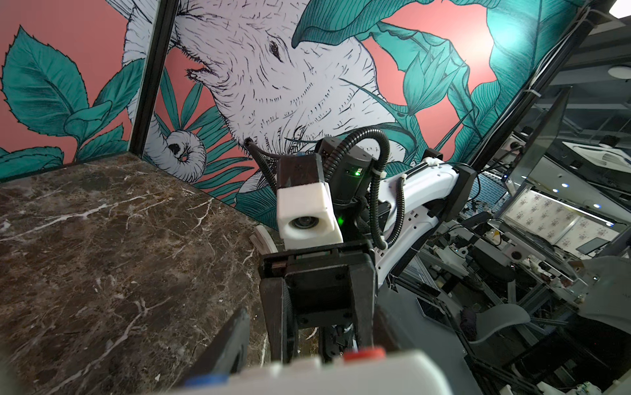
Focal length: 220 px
Prompt: please estimate depth for the surface at (82,163)
A. 57.5 centimetres B. 32.3 centimetres C. 18.1 centimetres
Response: A

Prompt: Estimate how far from the lens the surface at (239,226) is.
A. 16.3 centimetres B. 68.1 centimetres C. 33.4 centimetres
Response: B

Prompt: Could you work out the distance between the surface at (507,108) and the surface at (64,116)?
A. 67.2 centimetres B. 38.4 centimetres C. 117.7 centimetres
Response: C

Prompt: Can you estimate how far the surface at (278,355) is from the surface at (325,26)?
A. 35.3 centimetres B. 71.6 centimetres
Response: B

